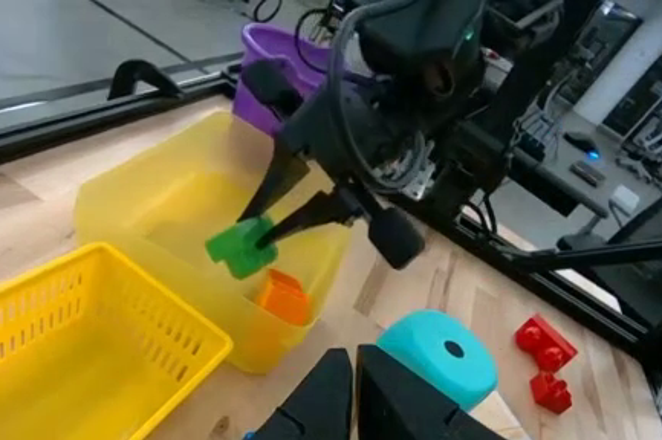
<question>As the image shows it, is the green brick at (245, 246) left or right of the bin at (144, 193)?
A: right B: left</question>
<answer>A</answer>
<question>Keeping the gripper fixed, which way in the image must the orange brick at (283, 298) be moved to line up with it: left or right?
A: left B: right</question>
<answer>B</answer>
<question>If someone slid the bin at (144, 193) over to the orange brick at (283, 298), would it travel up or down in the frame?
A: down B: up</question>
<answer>A</answer>
